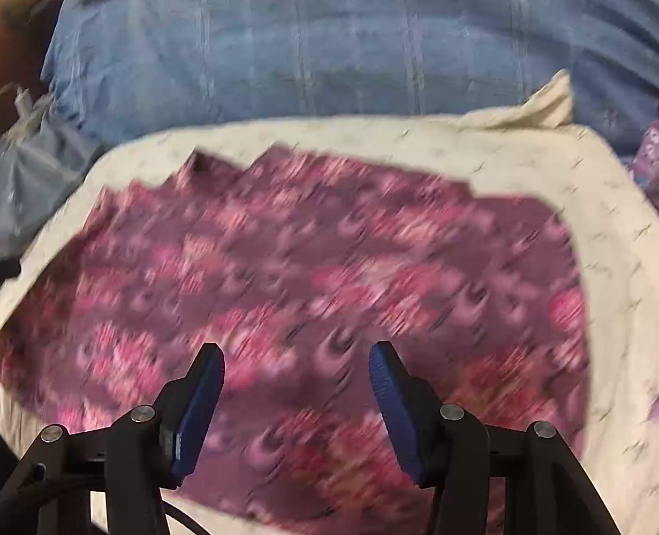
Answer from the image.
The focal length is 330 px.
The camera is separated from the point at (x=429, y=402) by 8.3 cm.
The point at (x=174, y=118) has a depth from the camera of 50.0 cm.
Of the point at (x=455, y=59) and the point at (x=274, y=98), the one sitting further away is the point at (x=274, y=98).
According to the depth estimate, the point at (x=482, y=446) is 6.4 cm from the camera.
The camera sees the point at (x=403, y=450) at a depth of 7.7 cm.
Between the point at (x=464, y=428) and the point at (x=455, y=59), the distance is 44.6 cm.
